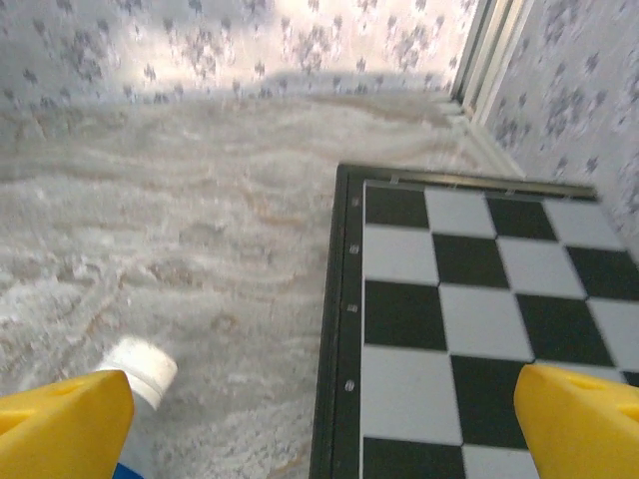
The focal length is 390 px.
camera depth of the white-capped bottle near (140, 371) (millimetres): 169
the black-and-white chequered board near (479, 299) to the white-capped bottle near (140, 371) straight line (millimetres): 167
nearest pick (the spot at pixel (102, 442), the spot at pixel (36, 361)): spot at pixel (102, 442)
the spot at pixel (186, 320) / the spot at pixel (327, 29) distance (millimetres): 338
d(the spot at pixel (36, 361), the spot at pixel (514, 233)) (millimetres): 283
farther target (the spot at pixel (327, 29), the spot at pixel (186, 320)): spot at pixel (327, 29)
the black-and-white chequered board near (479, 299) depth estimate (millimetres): 202
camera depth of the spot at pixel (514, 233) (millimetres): 237
